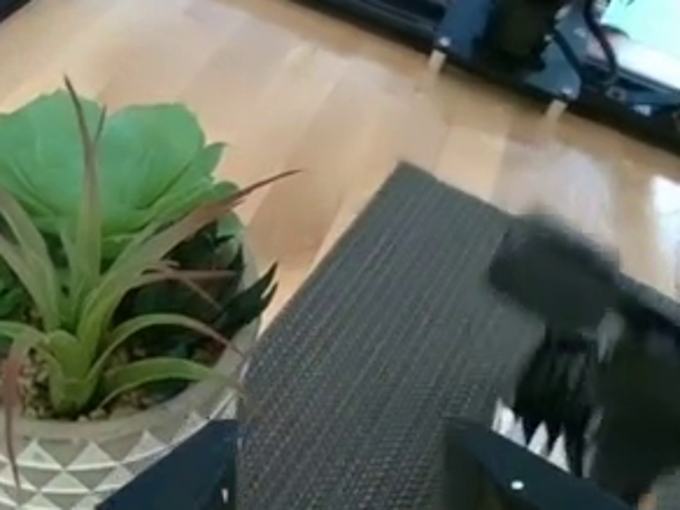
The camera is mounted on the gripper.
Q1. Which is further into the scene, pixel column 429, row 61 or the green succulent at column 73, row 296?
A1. Pixel column 429, row 61

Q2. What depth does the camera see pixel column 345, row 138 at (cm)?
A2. 58.3 cm

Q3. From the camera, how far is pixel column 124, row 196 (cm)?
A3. 25.0 cm

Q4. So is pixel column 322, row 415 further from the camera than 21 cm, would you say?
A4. Yes

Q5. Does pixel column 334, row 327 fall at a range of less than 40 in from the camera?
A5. Yes

